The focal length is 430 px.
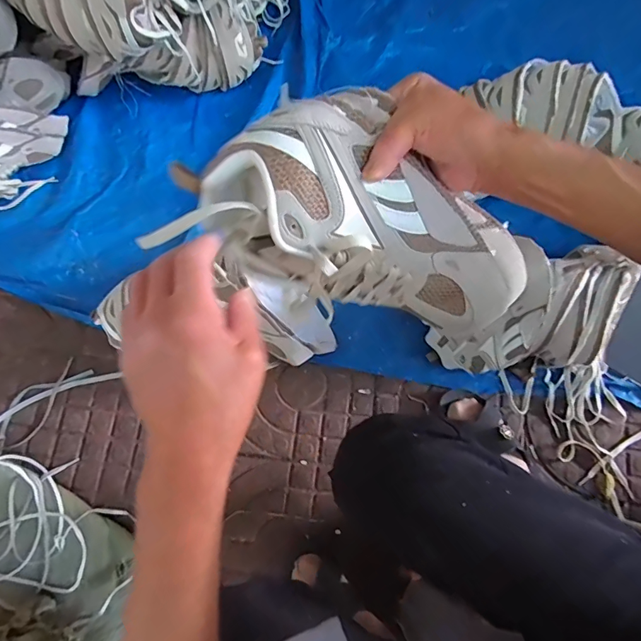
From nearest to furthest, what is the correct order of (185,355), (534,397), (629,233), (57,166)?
(185,355) → (629,233) → (534,397) → (57,166)

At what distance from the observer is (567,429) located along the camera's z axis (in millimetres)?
699

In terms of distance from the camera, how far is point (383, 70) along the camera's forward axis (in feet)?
2.812

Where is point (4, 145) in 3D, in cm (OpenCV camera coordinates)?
(-54.0, -29.9, 72.5)

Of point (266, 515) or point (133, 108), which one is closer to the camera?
point (266, 515)

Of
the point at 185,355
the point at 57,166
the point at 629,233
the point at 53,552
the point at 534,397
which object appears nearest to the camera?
the point at 185,355

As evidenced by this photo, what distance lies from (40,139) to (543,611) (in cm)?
97.5

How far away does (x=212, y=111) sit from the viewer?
2.831 feet

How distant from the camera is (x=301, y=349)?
0.645 meters

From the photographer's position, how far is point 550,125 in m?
0.646

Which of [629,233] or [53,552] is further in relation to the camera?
[53,552]

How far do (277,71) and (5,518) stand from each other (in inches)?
35.63

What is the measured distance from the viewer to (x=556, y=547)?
0.330 metres

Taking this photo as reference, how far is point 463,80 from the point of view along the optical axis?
0.910 m

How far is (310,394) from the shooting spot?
714mm

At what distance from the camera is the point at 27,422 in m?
0.699

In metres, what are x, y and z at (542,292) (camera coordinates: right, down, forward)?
(0.277, -0.035, 0.530)

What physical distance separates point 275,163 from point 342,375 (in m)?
0.499

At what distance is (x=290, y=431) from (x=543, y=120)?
622 mm

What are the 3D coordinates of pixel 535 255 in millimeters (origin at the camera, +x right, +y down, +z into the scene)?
(259, -78, 512)

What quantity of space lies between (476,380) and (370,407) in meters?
0.182

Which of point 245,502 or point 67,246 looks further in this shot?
point 67,246
